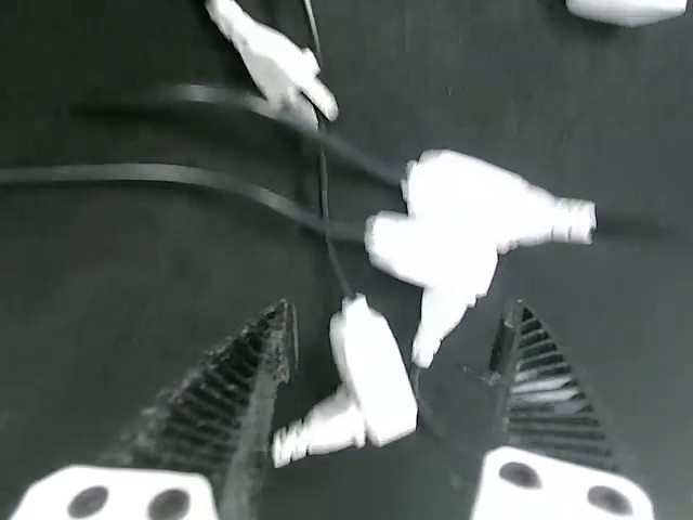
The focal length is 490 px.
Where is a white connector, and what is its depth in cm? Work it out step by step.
Location: (283, 69)
Endpoints: (250, 73), (294, 44)
Span in the image = sqrt((294 - 250)^2 + (73 - 44)^2) = 53 px
True span ≈ 1.9 cm
Depth = focal length * true span / span in the image = 490 * 1.9 / 53 = 17.6 cm
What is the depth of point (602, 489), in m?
0.072
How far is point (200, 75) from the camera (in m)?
0.177
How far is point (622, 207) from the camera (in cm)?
28.5
